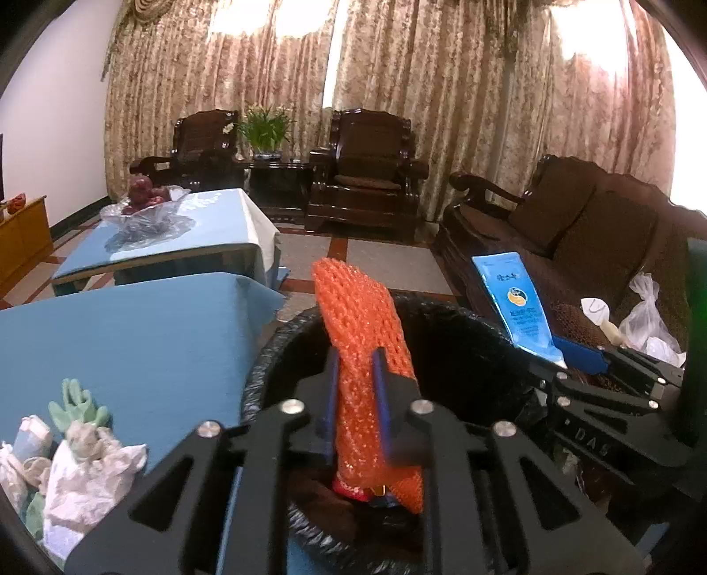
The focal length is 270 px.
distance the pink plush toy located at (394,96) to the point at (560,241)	Not visible.
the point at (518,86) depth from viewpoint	1773 mm.
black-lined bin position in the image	(264,354)
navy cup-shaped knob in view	False.
